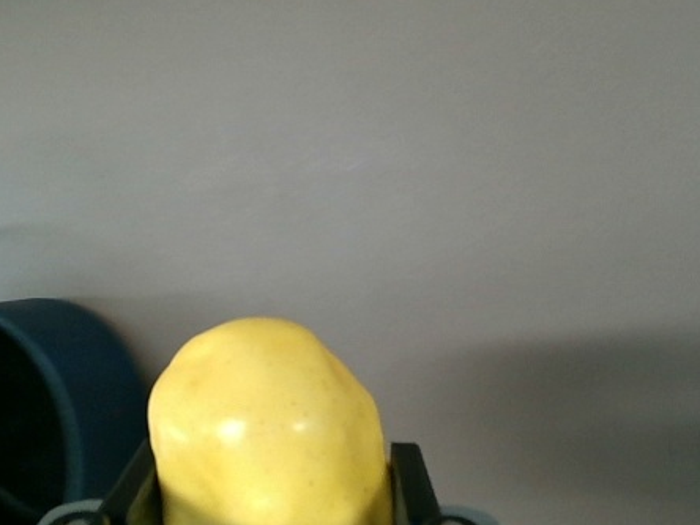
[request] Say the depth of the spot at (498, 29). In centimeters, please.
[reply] 34.1 centimeters
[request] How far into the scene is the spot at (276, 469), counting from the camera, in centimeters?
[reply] 12.3 centimeters
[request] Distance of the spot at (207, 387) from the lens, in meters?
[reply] 0.132 meters
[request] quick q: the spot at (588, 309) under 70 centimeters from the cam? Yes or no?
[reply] Yes
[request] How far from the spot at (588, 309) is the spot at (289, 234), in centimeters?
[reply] 17.6 centimeters
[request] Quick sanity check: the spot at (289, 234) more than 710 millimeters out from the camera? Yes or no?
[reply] No
